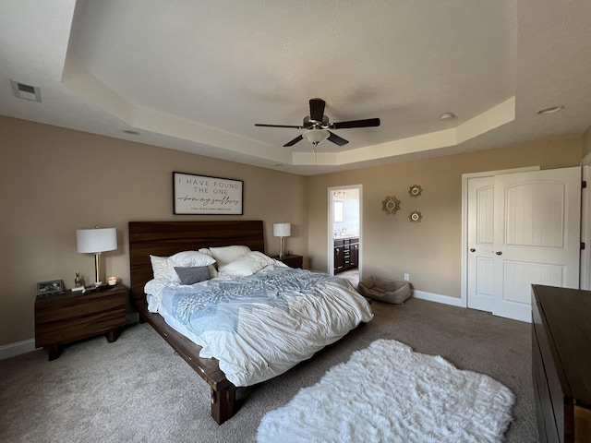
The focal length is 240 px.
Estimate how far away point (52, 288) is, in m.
2.68
